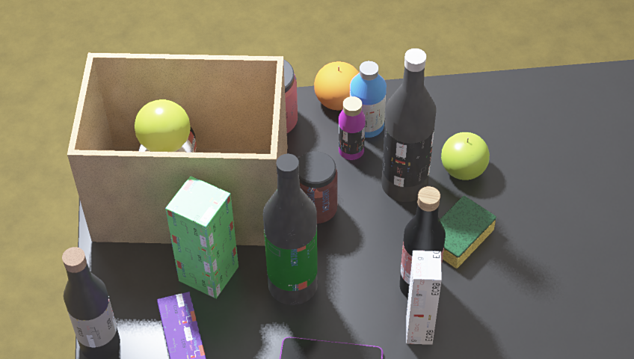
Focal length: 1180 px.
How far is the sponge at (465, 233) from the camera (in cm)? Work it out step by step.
Actual size: about 7.1 cm
Edge pixels: (444, 214), (477, 245)
Size in pixels = sqrt((477 - 444)^2 + (245 - 214)^2) = 45 px
Distance from the camera = focal length * actual size / size in pixels = 1180 * 7.1 / 45 = 186.2 cm
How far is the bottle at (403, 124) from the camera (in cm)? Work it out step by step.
Actual size: about 7.3 cm
Edge pixels: (385, 123), (434, 127)
Size in pixels = sqrt((434 - 385)^2 + (127 - 123)^2) = 49 px
Distance from the camera = focal length * actual size / size in pixels = 1180 * 7.3 / 49 = 175.8 cm
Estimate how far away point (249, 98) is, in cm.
187.1
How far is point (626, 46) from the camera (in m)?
3.06
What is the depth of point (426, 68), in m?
3.02
